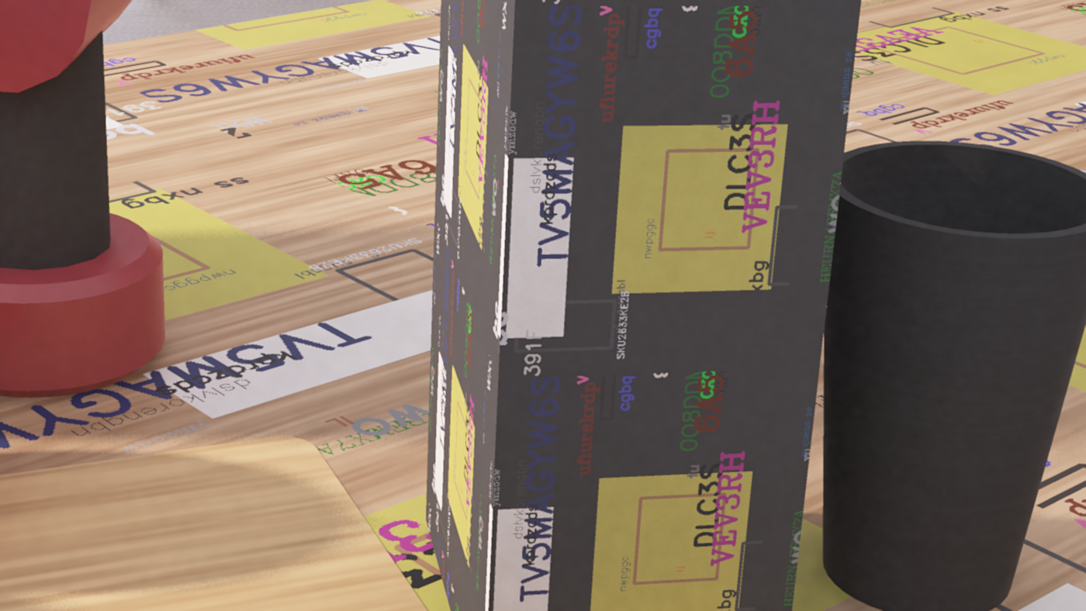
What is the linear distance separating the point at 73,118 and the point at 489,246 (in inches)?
7.83

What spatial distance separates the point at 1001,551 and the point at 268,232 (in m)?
0.314

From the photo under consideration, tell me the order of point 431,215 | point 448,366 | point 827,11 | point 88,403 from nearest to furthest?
point 827,11 → point 448,366 → point 88,403 → point 431,215

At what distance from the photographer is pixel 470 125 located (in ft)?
1.383

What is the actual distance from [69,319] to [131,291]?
2.1 centimetres

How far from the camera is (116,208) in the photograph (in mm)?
712

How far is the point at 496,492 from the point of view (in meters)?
0.406

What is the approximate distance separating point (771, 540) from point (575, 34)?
0.398 ft

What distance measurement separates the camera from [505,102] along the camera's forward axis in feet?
1.243

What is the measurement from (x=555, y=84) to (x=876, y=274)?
0.109 metres

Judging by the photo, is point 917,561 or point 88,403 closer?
point 917,561

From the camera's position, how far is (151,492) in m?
0.520

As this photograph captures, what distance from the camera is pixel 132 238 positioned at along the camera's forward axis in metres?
0.591

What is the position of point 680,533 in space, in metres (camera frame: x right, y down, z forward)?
(0.029, 0.048, 0.418)

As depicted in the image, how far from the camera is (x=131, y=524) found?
1.653 ft

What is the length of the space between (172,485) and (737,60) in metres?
0.219

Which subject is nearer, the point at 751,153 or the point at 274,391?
the point at 751,153

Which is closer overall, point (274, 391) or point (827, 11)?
point (827, 11)

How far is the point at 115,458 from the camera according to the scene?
537 mm

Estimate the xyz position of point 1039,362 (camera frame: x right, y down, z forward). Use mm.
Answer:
(113, 13, 451)

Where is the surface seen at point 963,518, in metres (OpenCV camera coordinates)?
(0.099, 0.050, 0.467)

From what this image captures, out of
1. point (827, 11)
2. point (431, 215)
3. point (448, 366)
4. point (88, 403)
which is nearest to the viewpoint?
point (827, 11)

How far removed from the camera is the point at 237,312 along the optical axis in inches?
24.87
